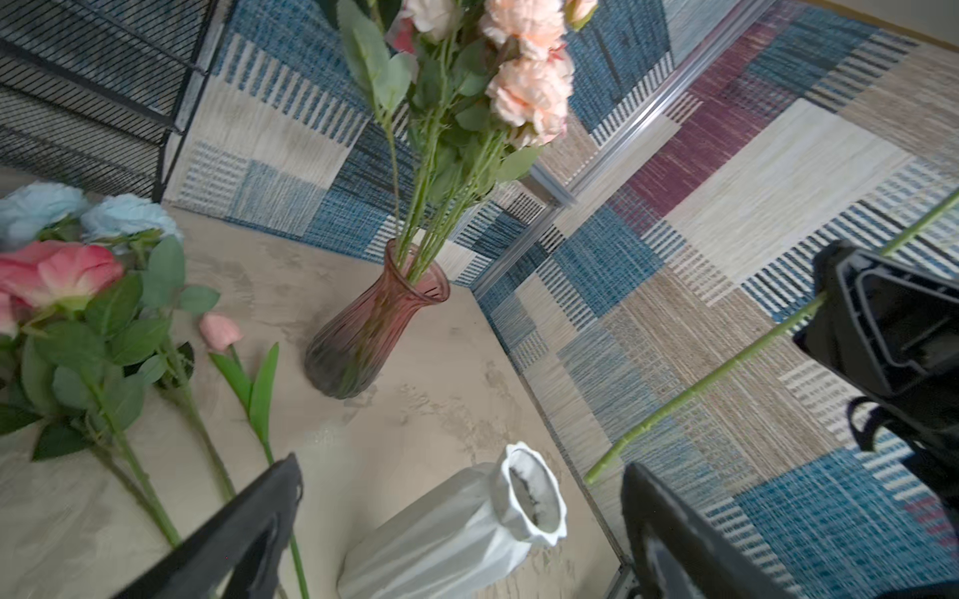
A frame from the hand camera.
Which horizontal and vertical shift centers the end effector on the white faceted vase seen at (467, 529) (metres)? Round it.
right: 0.00 m, down: 0.18 m

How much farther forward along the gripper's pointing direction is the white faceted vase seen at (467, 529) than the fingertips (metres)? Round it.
0.09 m

